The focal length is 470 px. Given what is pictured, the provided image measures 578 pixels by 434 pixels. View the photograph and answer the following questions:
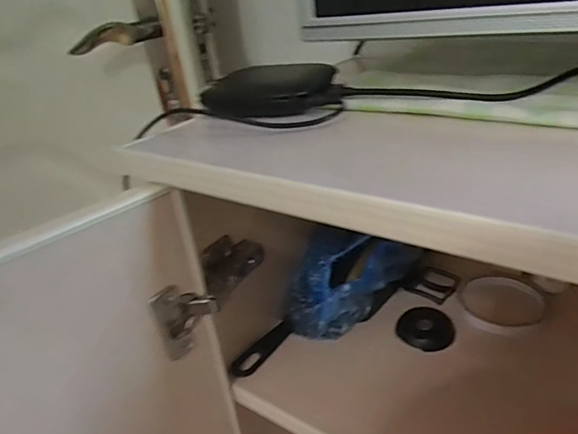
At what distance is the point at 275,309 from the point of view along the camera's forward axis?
0.464m

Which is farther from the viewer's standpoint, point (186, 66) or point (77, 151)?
point (77, 151)

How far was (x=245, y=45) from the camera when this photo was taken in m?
0.629

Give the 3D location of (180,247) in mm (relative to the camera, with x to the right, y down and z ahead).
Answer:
(-78, 22, 337)

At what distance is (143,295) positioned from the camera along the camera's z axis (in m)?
0.327

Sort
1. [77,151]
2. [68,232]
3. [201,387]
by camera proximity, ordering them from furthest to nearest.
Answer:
1. [77,151]
2. [201,387]
3. [68,232]

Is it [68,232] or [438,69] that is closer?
[68,232]

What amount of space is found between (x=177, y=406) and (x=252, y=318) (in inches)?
4.18

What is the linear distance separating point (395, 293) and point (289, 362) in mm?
142

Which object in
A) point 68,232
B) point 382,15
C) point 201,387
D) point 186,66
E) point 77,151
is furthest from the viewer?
point 77,151

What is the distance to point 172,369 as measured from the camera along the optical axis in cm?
36.0

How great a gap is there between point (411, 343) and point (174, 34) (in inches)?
16.46

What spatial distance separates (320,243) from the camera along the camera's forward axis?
0.471m

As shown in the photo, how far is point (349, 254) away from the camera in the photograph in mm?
456

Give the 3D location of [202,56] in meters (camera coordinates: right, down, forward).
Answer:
(-0.101, -0.188, 0.556)

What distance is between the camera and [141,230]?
311 millimetres

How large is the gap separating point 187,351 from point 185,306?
35 mm

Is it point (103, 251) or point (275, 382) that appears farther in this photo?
point (275, 382)

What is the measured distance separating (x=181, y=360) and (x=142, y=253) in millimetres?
100

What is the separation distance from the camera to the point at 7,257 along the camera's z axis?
253 millimetres

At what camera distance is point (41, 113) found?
842 millimetres

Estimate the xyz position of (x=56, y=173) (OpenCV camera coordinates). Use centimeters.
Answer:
(-48.3, -8.9, 98.9)

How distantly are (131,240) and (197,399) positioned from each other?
158 mm
